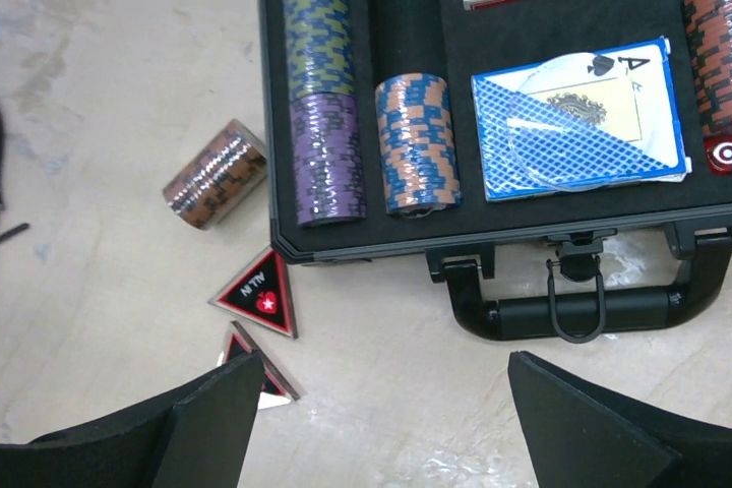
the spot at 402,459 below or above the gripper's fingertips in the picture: below
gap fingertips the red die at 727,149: 19.2 centimeters
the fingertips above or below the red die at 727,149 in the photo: below
